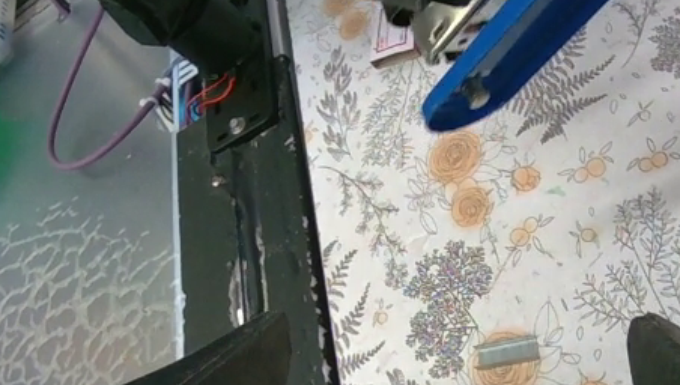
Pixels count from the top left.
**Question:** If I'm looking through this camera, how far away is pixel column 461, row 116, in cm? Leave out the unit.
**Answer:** 22.7

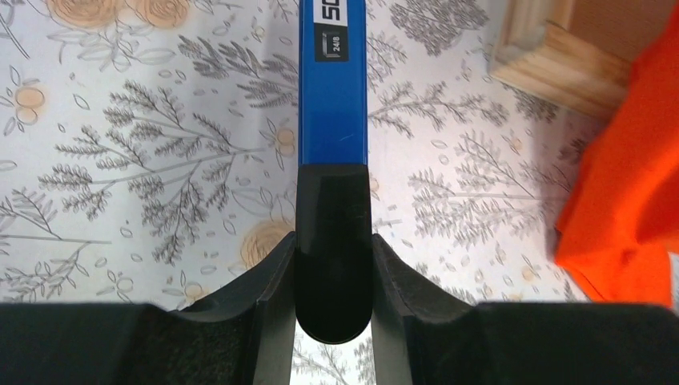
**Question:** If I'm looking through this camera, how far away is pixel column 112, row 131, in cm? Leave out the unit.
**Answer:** 19.3

